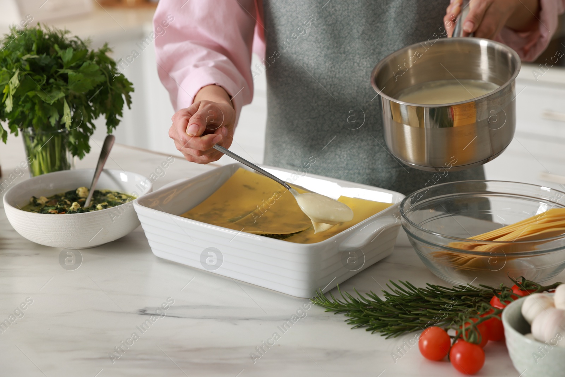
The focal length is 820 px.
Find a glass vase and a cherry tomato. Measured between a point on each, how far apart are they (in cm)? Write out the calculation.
Glass vase: at (47, 150), depth ≈ 108.2 cm
Cherry tomato: at (434, 343), depth ≈ 73.0 cm
Difference in the image plane ≈ 48.1 cm
Depth difference = 108.2 - 73.0 = 35.2 cm
Total distance = sqrt(difference in the image plane^2 + depth difference^2) = sqrt(48.1^2 + 35.2^2) = 59.6 cm
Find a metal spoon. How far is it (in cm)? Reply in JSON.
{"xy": [293, 192], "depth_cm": 91.3}
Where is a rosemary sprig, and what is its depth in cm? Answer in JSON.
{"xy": [423, 306], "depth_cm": 78.4}
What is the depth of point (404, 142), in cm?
88.2
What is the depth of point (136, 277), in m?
0.891
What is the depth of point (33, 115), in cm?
101.9
